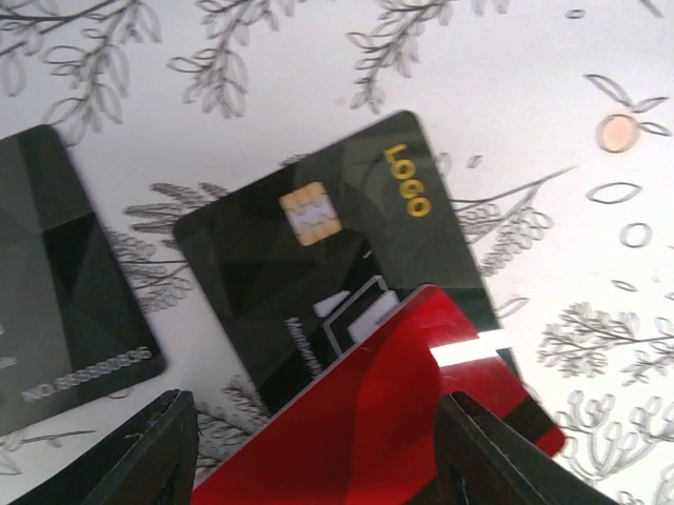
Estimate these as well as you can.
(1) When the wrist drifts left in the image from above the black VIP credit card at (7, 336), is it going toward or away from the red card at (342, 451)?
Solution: away from
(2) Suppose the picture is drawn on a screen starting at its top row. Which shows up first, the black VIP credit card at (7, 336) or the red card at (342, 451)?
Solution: the black VIP credit card
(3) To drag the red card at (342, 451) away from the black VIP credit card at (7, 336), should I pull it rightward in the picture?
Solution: yes
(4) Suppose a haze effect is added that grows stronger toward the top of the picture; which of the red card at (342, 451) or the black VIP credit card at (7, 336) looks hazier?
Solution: the black VIP credit card
